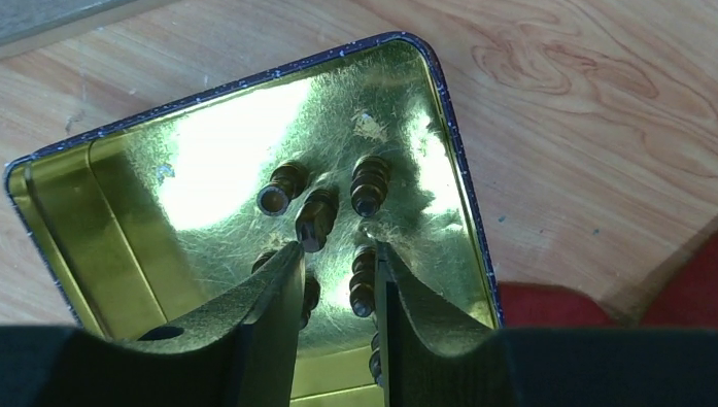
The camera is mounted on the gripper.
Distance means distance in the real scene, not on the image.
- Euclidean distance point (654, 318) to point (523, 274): 6.1 cm
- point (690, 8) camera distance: 17.9 cm
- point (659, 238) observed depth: 21.3 cm
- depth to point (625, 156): 20.1 cm
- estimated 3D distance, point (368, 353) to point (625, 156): 15.8 cm
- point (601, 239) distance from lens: 21.5 cm
